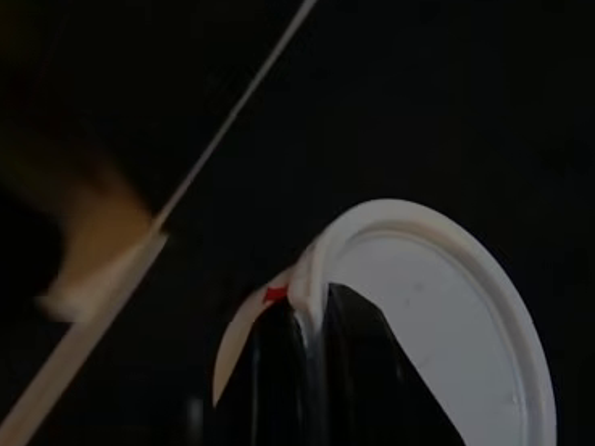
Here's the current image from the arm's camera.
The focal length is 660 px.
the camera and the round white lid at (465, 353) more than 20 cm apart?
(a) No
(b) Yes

(a)

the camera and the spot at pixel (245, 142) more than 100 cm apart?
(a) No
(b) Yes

(a)

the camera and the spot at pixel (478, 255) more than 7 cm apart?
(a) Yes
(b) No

(a)

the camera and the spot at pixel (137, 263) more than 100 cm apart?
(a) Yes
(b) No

(b)

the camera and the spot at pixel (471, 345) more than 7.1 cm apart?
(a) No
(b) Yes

(b)

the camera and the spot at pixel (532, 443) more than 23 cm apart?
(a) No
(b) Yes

(a)

